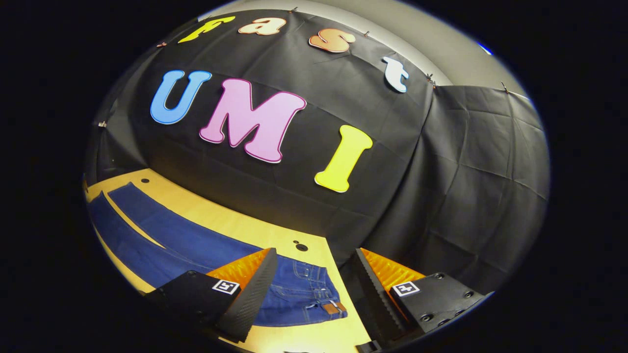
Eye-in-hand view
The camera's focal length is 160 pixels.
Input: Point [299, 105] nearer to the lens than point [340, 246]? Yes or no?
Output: Yes
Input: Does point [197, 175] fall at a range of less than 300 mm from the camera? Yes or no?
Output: No
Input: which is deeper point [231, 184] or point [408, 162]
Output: Point [408, 162]
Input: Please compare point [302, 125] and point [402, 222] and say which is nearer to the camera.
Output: Point [302, 125]
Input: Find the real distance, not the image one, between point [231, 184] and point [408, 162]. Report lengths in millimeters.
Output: 821 mm
